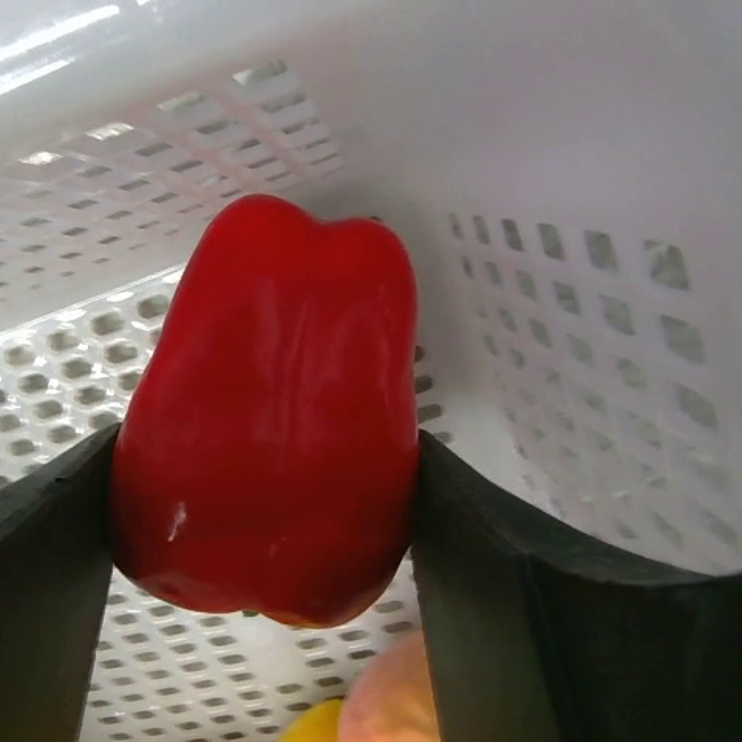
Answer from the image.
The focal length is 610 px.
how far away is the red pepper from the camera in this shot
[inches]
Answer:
4.3 inches
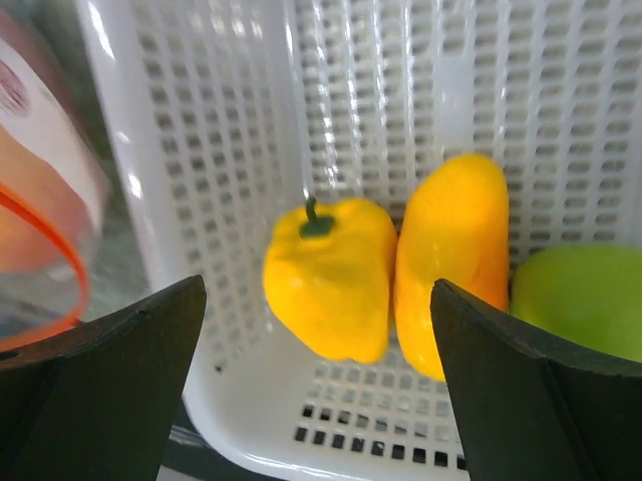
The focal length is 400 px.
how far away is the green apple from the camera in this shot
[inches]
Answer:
6.4 inches
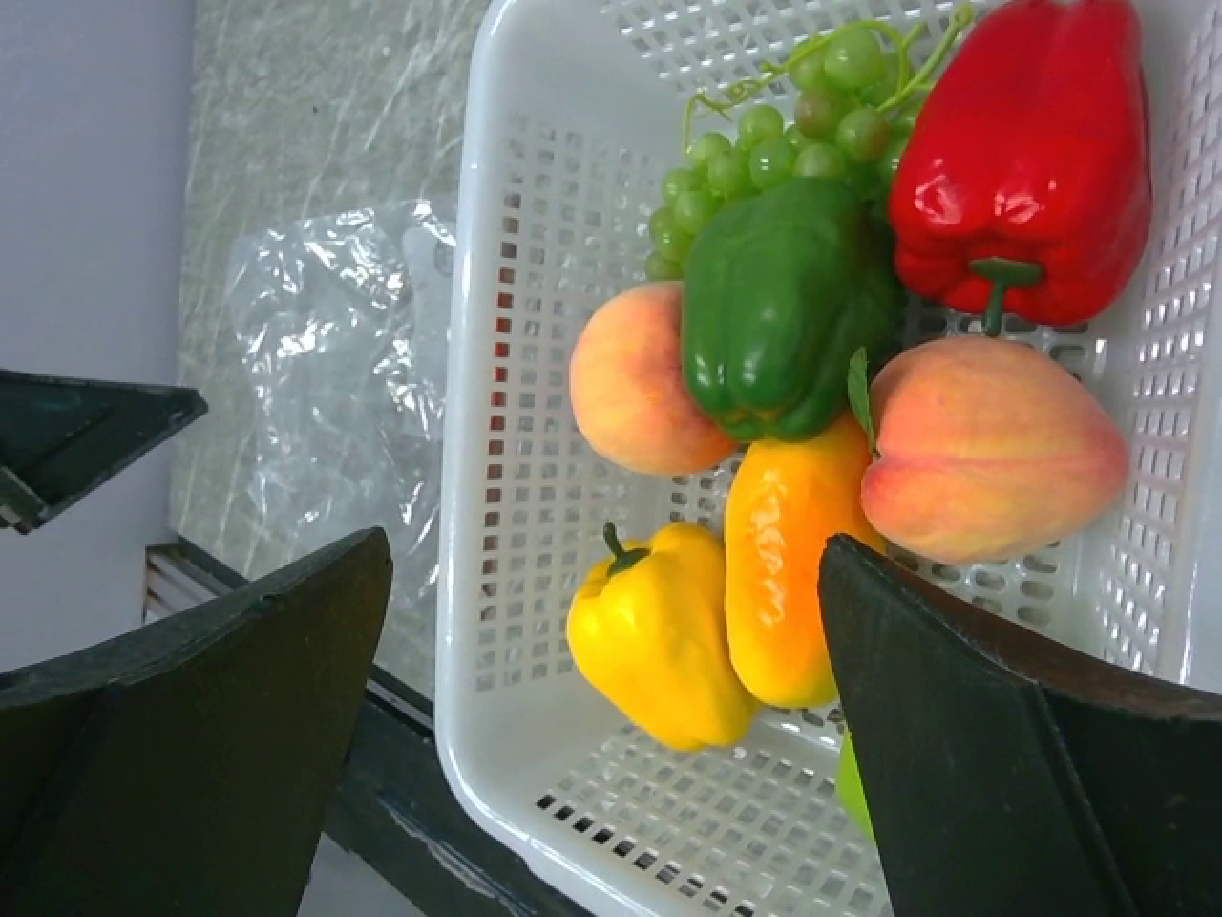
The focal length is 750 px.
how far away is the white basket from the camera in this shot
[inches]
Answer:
11.6 inches
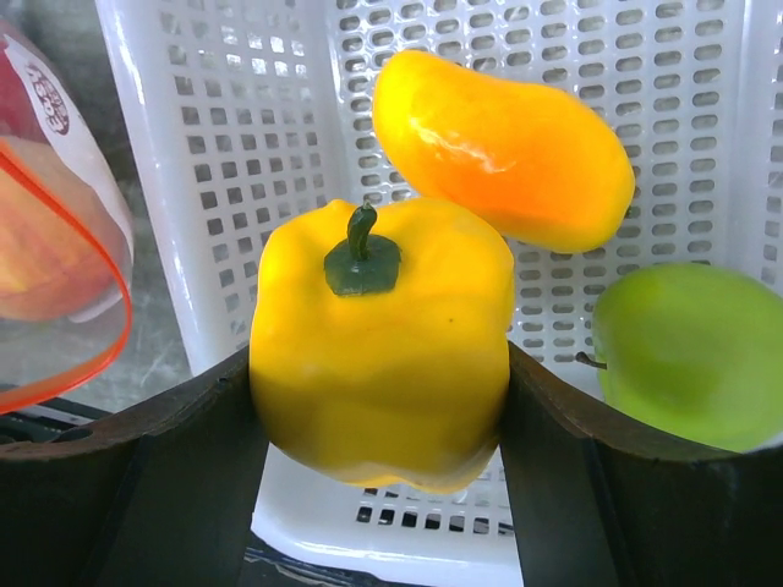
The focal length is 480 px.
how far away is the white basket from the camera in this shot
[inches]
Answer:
7.9 inches
